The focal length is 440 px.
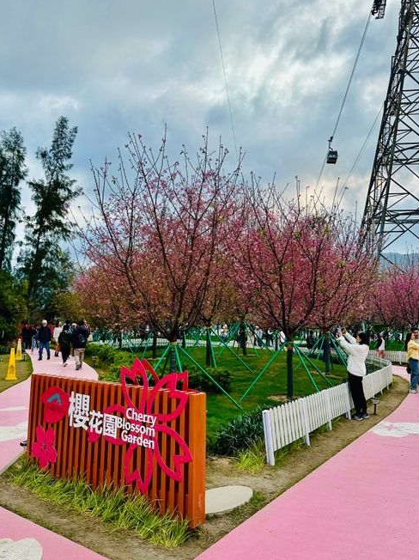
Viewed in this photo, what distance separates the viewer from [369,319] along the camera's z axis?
27.4m

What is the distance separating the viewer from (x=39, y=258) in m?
34.5

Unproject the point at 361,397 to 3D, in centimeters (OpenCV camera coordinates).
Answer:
(308, 237, 904)

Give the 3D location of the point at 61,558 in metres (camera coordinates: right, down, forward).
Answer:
(-1.17, 2.20, 3.41)

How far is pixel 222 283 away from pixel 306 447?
5.07 metres

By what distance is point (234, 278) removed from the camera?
10.7 meters

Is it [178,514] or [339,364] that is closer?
[178,514]

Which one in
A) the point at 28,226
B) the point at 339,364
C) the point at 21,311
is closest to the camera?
the point at 339,364

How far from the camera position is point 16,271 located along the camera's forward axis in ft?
114

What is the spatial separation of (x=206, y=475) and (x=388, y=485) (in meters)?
2.18

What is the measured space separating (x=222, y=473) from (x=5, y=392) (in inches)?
298

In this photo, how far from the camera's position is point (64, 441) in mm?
5162

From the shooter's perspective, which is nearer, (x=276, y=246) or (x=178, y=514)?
(x=178, y=514)

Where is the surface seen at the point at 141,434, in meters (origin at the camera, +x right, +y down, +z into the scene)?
(-0.69, 1.56, 4.41)

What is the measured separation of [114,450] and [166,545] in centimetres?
123

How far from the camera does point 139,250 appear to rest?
11.1 meters

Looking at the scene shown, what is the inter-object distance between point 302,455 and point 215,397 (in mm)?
4392

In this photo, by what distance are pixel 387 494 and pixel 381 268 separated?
21.6 meters

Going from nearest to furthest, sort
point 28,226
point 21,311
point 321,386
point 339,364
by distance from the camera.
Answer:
point 321,386 < point 339,364 < point 21,311 < point 28,226

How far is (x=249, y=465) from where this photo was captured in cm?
586

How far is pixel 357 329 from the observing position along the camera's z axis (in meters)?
26.0

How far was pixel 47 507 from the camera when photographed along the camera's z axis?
4.47m

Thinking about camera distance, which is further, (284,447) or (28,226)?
(28,226)
